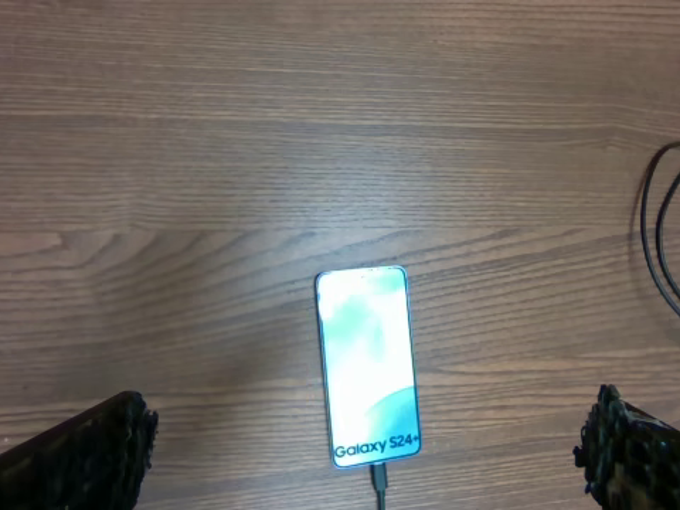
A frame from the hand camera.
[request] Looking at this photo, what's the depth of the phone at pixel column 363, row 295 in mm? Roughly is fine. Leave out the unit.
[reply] 378
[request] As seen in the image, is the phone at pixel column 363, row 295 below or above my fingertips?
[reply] above
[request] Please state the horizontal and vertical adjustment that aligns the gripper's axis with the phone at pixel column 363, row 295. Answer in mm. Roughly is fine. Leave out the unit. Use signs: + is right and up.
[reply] -10, -123
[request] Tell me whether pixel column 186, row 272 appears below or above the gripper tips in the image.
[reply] above
